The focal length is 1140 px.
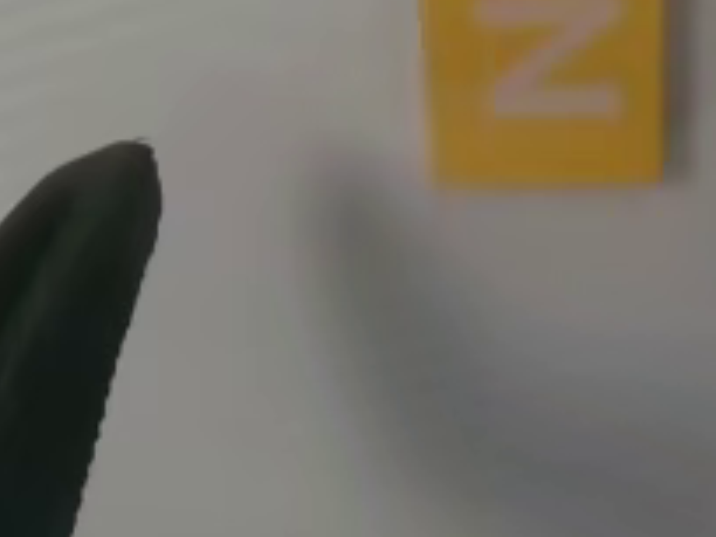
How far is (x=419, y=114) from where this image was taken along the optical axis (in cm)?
15.7

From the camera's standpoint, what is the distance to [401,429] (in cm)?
17.7

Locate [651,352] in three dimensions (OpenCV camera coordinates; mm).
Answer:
(43, 12, 165)

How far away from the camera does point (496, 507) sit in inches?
7.08

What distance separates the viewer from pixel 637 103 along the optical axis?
0.448ft

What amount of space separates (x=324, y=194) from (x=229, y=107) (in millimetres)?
18

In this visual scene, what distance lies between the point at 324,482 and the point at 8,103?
0.243 feet

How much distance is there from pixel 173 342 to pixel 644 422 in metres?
0.07

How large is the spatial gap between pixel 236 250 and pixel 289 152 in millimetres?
17

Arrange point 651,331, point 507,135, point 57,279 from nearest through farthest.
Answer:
1. point 57,279
2. point 507,135
3. point 651,331

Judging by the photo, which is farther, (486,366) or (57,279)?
(486,366)

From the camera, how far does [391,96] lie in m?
0.16

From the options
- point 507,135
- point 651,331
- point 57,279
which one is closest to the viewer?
point 57,279

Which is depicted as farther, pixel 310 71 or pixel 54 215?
pixel 310 71

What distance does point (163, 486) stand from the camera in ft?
0.62

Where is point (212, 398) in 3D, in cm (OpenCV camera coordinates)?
(-2.2, 2.0, 18.0)

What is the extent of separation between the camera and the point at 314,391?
17.7 centimetres

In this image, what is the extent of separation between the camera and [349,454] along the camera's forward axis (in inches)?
7.10

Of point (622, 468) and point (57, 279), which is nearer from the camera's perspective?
point (57, 279)

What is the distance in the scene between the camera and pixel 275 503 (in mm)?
186

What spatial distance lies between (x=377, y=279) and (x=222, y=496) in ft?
0.15

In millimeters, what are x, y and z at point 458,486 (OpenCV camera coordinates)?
(16, 34, 179)

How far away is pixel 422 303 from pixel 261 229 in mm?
26
